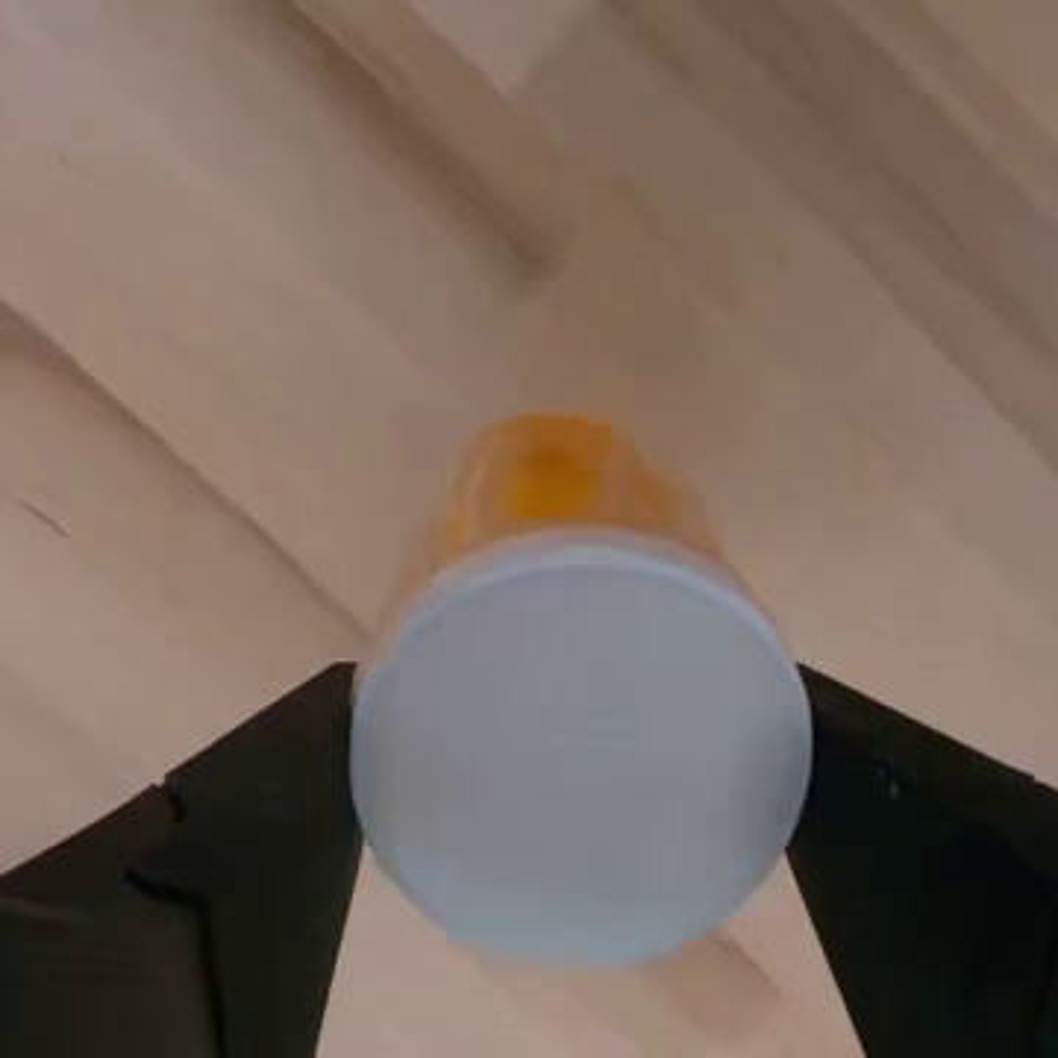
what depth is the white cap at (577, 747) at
roughly 8.9 cm
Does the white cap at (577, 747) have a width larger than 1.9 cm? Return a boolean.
true
